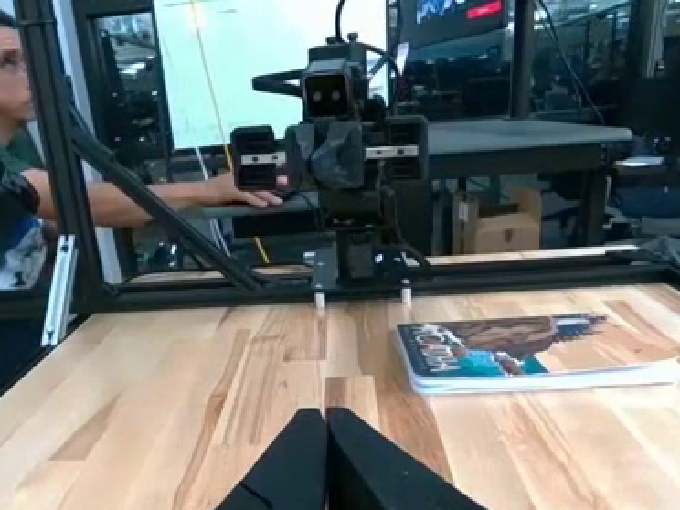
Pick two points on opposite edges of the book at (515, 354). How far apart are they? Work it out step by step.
Actual size ≈ 23.8 cm
Endpoints: (405, 360), (665, 346)
Size in pixels = √((665 − 405)² + (360 − 346)²) = 260 px
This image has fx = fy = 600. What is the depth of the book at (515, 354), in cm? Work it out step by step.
Depth = focal length × actual size / size in pixels = 600 × 23.8 / 260 = 54.9 cm
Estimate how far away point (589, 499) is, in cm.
36.1
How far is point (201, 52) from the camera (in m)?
2.932
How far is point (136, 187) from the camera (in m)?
0.727
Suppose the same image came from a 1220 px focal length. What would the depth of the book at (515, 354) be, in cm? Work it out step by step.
Depth = focal length × actual size / size in pixels = 1220 × 23.8 / 260 = 111.7 cm
